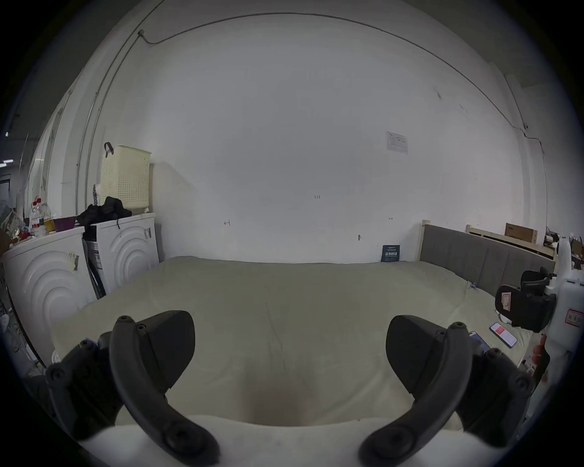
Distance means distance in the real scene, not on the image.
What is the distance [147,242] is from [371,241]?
170.8 centimetres

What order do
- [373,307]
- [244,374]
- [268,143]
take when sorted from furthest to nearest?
1. [268,143]
2. [373,307]
3. [244,374]

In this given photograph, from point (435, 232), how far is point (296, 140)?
1.261m

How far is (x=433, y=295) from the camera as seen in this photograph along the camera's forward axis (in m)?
0.648

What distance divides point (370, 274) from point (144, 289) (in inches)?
50.13

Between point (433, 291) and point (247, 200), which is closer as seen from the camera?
point (433, 291)

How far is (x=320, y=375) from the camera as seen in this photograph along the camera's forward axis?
340mm

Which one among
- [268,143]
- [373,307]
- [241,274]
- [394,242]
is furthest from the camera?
[394,242]

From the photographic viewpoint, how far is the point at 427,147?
112.4cm

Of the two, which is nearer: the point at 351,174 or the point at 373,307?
the point at 373,307

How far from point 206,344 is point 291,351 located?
10.12 inches

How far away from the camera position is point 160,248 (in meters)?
1.221

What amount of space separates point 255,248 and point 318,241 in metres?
0.467

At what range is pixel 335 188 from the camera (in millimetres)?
1181

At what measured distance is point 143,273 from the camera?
0.778 metres

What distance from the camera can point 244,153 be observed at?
3.660 feet

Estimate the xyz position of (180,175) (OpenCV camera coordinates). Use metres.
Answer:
(-0.875, -0.464, 1.122)

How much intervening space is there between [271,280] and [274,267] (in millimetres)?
207

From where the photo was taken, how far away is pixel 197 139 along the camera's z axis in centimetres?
107.4

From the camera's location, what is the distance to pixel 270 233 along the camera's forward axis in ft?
4.013

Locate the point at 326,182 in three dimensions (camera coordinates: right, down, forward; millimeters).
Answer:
(242, -369, 1172)

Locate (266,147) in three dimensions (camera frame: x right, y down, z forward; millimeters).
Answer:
(-180, -611, 1114)

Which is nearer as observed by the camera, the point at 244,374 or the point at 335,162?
the point at 244,374
